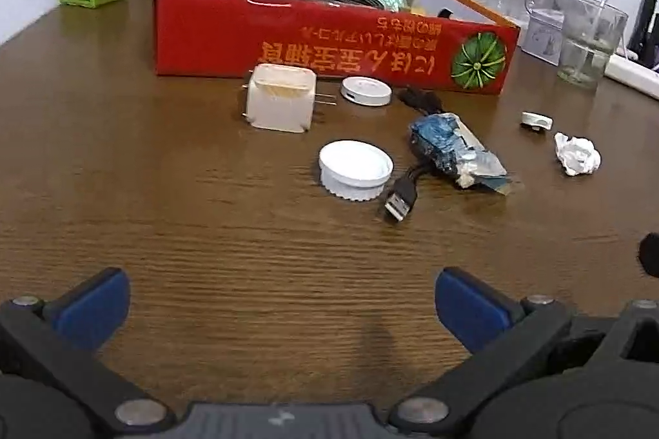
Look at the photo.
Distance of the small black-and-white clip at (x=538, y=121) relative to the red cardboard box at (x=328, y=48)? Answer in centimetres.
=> About 18.8 cm apart.
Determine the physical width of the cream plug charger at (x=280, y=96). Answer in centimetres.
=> That'd be about 4.3 cm.
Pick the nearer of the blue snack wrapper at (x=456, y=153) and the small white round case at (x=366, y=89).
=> Looks like the blue snack wrapper.
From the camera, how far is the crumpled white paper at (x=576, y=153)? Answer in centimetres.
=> 31.2 cm or so.
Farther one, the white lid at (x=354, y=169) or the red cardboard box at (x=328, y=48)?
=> the red cardboard box
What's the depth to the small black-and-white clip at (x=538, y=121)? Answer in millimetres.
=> 363 mm or so.
